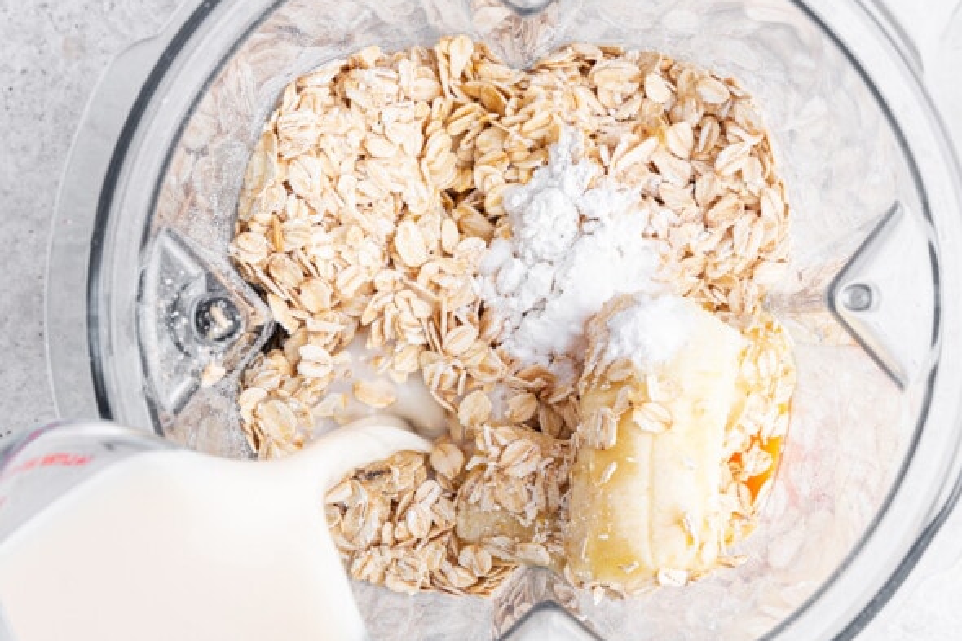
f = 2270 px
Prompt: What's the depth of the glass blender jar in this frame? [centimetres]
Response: 42.4

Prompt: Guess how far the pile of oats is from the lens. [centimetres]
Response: 41.5

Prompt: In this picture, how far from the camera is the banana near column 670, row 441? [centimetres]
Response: 39.7

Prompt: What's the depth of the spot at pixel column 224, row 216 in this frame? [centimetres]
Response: 41.3

